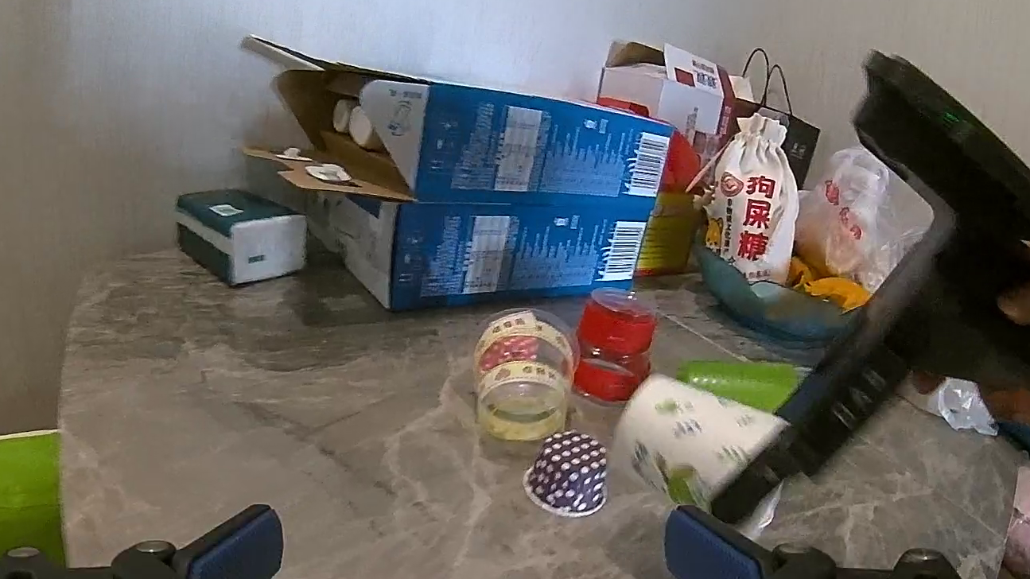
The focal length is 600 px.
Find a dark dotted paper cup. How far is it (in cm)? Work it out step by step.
Location: (567, 476)
Opposite edges: (551, 512), (592, 438)
Size in the image = sqrt((592 - 551)^2 + (512 - 438)^2) = 85 px
Real size ≈ 4.9 cm
Distance = focal length * real size / size in the image = 600 * 4.9 / 85 = 34.6 cm
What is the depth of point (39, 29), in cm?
40.1
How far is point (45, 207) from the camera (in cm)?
49.9
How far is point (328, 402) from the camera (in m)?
0.393
